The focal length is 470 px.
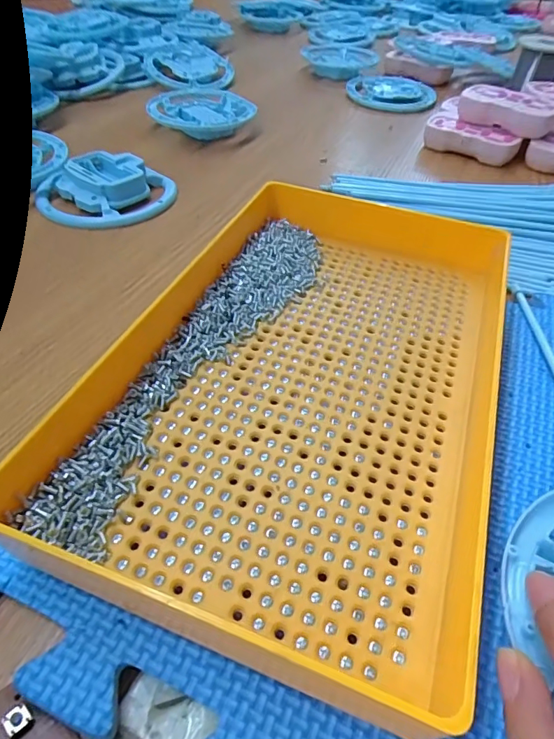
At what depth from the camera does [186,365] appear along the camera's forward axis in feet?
0.712

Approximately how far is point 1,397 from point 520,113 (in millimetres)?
476

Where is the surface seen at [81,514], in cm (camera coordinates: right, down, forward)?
(-6.8, 5.0, 16.3)

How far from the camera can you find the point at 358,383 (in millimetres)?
215

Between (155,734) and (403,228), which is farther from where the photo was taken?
(403,228)

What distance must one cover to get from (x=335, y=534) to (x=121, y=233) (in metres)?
0.264

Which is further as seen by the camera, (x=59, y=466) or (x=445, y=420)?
(x=445, y=420)

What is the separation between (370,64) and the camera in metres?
0.628

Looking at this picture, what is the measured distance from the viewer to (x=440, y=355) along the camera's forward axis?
0.232 metres

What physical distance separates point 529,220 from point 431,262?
0.127m

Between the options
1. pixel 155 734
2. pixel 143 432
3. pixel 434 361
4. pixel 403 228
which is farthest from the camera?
pixel 403 228

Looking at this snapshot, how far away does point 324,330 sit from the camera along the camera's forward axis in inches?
9.47

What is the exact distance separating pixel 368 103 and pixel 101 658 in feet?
1.932

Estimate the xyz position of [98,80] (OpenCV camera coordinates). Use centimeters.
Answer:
(-20.1, -32.4, 52.9)

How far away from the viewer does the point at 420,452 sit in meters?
0.191

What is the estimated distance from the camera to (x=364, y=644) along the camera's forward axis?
0.142 m

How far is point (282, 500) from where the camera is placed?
17.3 cm

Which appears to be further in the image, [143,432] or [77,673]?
[143,432]

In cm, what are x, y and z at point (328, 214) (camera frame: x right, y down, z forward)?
(3.2, -9.8, 29.7)

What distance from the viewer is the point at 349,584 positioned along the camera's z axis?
15.4cm

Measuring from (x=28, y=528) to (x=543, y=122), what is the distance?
50.2cm

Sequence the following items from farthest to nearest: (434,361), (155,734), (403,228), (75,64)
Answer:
1. (75,64)
2. (403,228)
3. (434,361)
4. (155,734)

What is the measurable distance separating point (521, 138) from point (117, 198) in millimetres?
367
